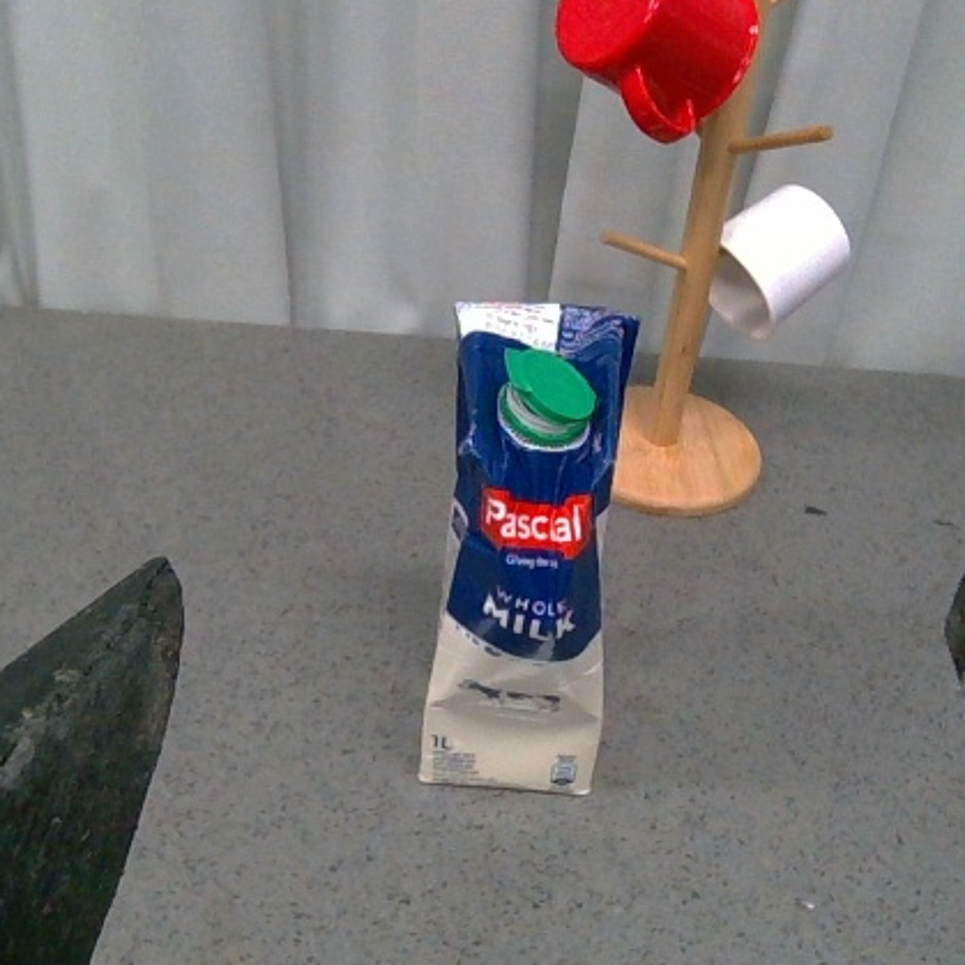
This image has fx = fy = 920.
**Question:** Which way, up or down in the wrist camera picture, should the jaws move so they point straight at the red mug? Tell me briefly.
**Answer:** Up.

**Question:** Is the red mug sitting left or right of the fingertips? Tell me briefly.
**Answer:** Confirmed: right.

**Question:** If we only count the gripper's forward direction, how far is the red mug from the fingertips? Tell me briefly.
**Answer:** About 351 mm along the axis.

